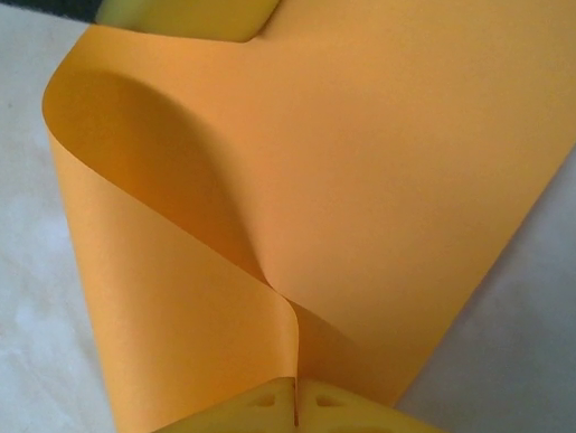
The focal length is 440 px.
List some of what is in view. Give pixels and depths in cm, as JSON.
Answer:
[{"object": "sheet", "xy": [380, 163], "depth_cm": 8.5}]

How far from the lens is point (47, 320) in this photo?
4.52 inches

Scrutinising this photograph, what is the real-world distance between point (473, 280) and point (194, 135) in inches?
2.53

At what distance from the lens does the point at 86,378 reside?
0.112 meters

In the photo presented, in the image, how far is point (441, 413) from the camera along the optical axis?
8.4 cm

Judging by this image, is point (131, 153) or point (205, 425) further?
point (131, 153)

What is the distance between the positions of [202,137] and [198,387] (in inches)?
2.17

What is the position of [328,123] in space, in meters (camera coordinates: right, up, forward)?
(0.008, 0.018, 0.088)

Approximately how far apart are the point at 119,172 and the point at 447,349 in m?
0.080

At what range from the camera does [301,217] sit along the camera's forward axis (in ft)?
0.295

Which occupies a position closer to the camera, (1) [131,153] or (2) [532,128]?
(2) [532,128]

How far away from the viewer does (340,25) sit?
0.086m

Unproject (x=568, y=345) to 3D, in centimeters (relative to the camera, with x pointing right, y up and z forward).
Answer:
(5.1, -2.3, 7.7)

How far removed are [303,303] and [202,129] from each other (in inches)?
1.69

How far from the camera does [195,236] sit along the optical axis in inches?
3.83

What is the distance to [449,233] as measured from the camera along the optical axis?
8.2cm

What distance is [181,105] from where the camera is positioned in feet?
0.318
